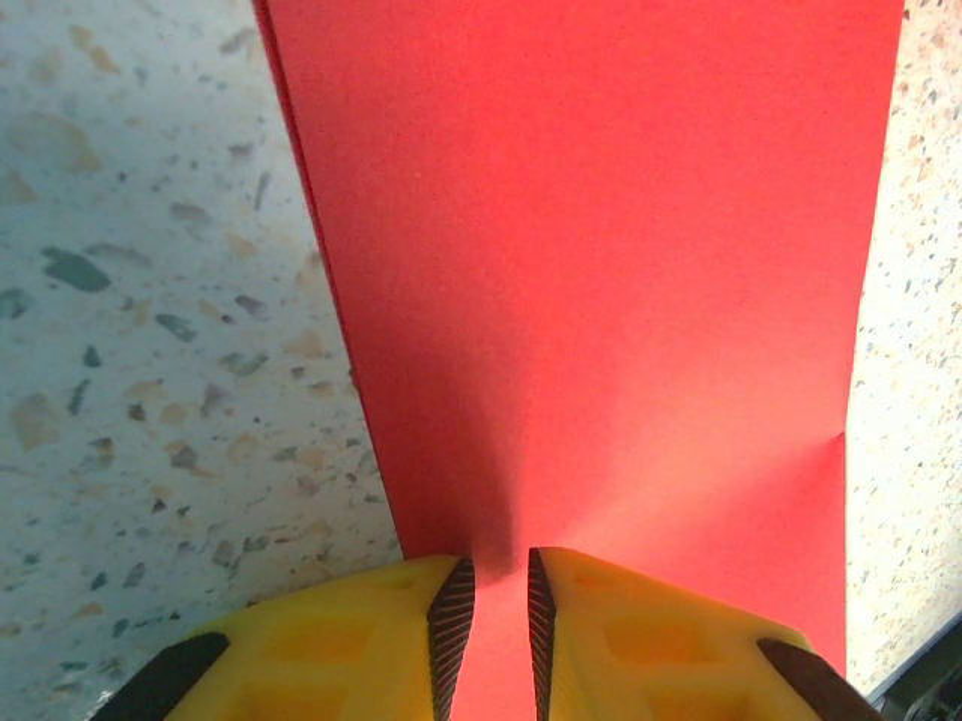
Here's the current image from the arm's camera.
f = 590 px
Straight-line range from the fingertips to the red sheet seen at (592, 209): 6 cm.
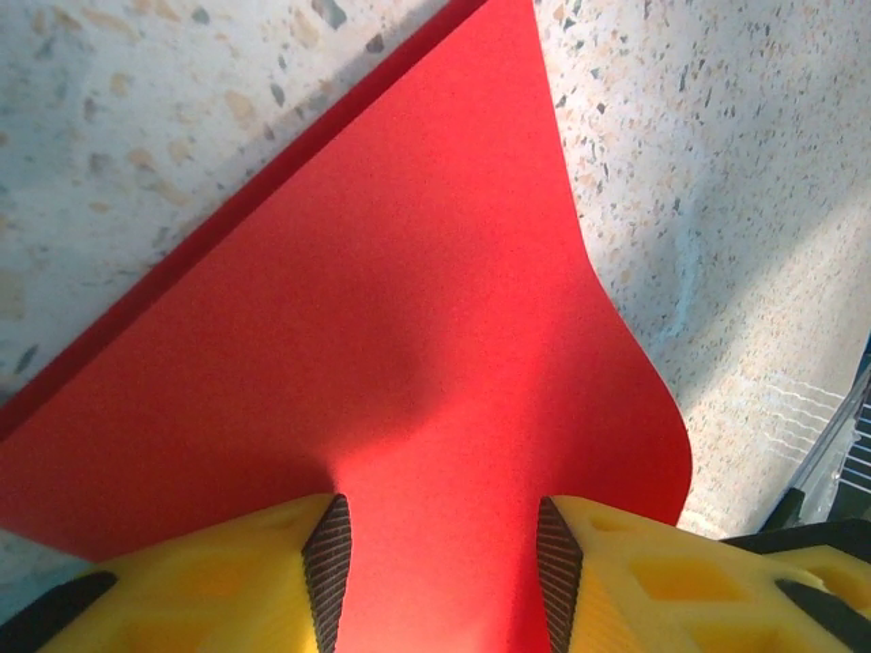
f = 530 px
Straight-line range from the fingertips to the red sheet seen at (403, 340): 3 cm.
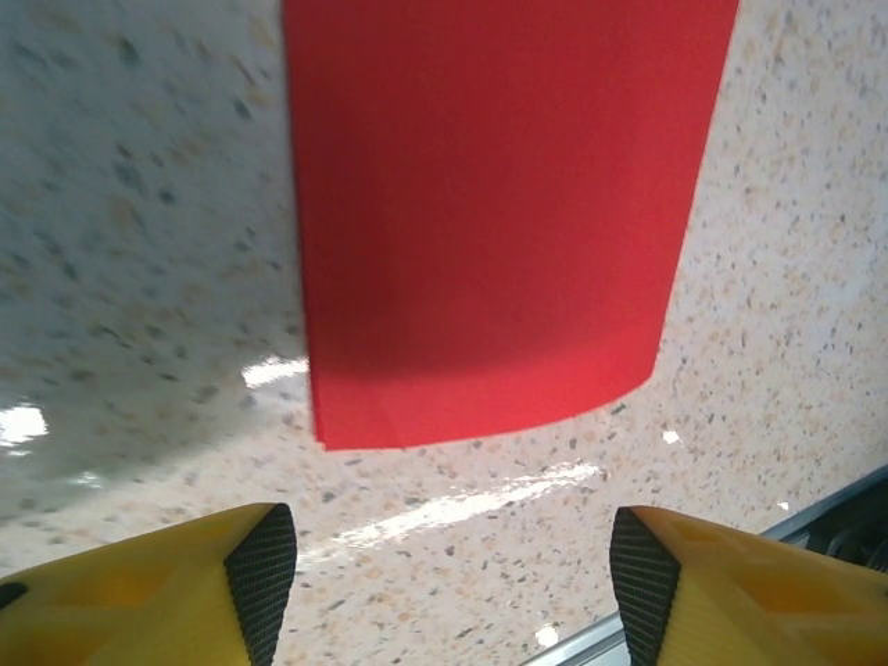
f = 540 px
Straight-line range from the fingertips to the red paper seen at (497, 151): 8 cm.
